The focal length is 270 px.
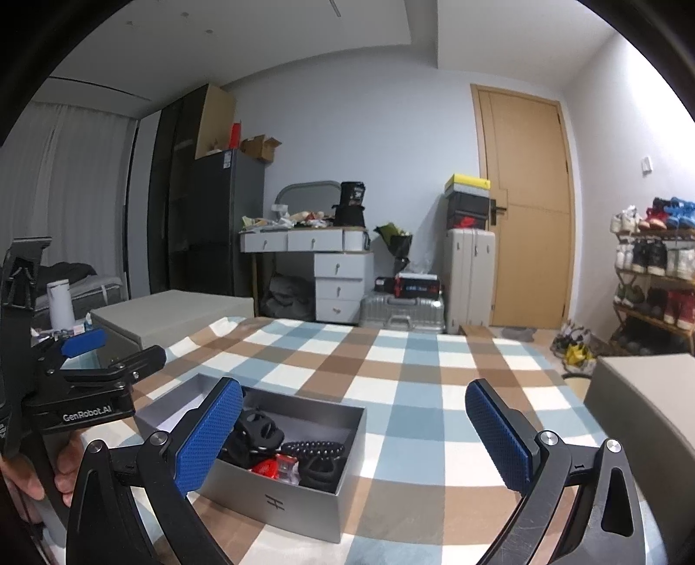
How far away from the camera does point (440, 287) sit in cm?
139.3

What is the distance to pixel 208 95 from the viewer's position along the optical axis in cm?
169.9

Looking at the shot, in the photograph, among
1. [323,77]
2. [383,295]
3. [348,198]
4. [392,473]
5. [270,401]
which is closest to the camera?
[392,473]

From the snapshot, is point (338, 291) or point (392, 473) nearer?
point (392, 473)

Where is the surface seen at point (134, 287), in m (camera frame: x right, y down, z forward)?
(-2.542, -0.174, 2.303)

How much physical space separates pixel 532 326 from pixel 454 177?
140.5 cm

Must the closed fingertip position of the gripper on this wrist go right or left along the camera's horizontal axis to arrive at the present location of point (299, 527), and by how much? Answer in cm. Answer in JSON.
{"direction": "left", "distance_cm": 3.9}

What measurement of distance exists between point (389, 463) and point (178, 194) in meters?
2.68

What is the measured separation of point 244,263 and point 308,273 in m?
0.54

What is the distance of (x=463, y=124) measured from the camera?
1.72m

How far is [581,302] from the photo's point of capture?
1.67 meters

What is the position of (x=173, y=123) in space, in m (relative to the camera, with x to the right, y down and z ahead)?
(-1.877, -1.845, 1.821)

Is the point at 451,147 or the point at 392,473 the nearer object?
the point at 392,473

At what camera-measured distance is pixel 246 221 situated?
193.9cm

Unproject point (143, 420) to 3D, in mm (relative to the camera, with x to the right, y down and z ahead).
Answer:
(-169, 94, 148)

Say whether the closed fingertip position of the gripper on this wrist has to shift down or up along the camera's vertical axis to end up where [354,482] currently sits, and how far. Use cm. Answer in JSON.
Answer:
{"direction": "down", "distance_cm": 10.2}

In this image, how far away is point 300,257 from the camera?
218.4 cm

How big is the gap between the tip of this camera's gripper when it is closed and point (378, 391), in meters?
0.23

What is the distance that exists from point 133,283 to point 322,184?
243.1 centimetres

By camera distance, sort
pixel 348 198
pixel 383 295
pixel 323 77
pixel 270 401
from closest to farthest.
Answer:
1. pixel 270 401
2. pixel 383 295
3. pixel 348 198
4. pixel 323 77

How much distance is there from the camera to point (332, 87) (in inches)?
73.38

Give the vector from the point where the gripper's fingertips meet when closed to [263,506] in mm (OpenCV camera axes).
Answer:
(-62, 98, 2)

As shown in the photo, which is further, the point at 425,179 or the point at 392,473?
the point at 425,179

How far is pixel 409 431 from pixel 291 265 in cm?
210.3

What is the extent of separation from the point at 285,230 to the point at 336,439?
5.673ft

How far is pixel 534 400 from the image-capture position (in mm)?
292

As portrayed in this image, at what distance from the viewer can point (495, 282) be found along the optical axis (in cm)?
195.1
